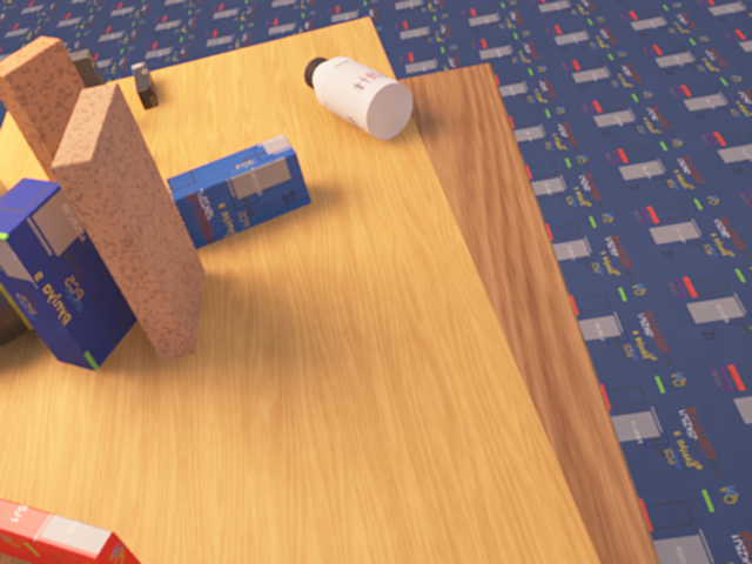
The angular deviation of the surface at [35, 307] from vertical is 0°.
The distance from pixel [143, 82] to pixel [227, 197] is 10.2 in.
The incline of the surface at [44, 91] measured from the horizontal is 90°.
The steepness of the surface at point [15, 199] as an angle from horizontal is 0°.
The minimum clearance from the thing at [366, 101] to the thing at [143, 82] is 6.4 in.
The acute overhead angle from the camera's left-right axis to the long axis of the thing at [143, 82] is 72°.
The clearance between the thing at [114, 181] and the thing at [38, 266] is 0.8 in.
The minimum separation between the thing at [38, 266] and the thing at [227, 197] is 2.8 in.
